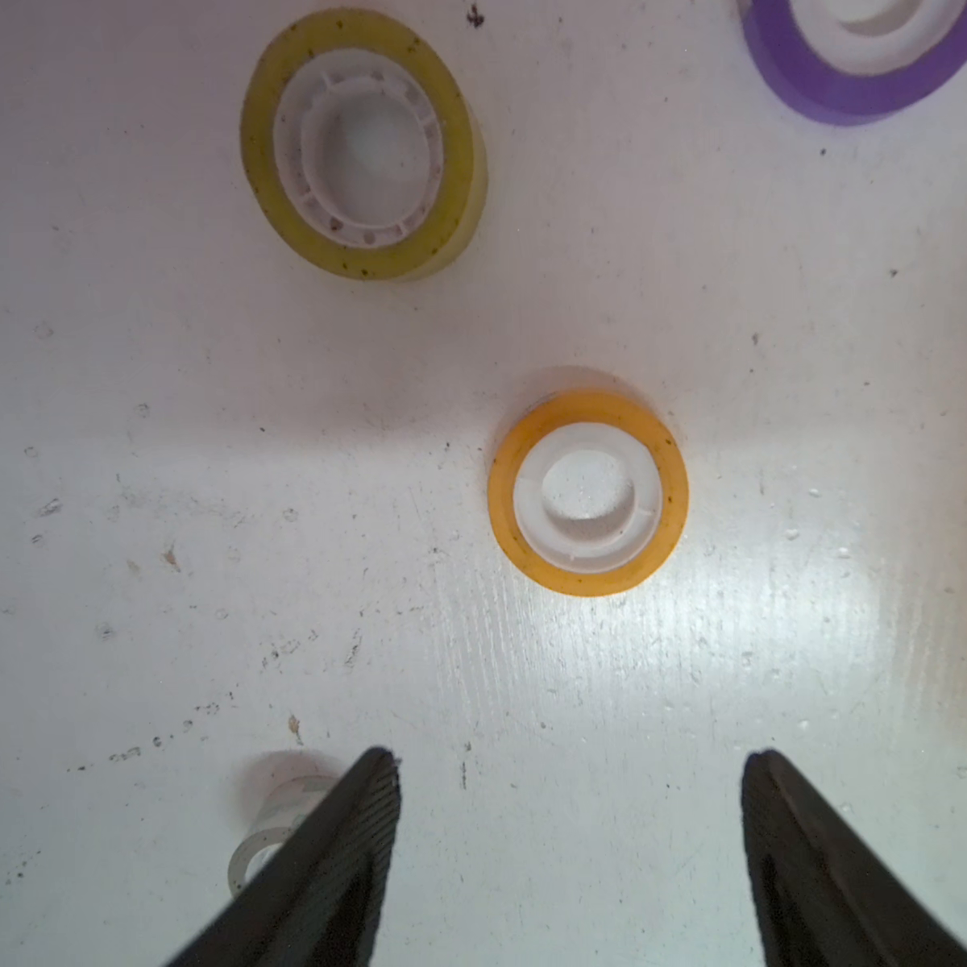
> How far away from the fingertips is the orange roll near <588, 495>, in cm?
7.2 cm
